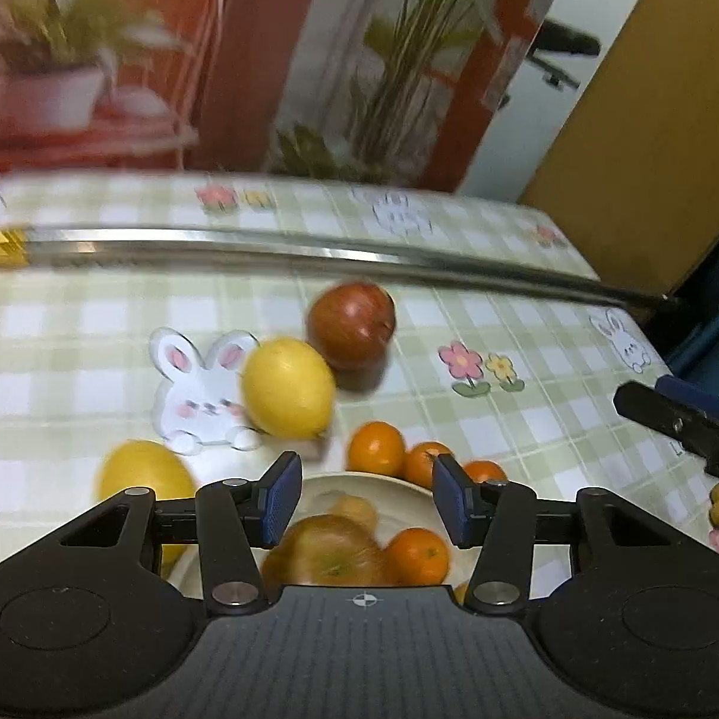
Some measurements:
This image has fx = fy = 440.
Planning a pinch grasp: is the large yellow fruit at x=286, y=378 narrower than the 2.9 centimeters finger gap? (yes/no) no
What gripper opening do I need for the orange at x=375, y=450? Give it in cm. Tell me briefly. Something like 3.2 centimeters.
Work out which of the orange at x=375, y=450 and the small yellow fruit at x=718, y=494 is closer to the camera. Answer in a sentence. That would be the orange.
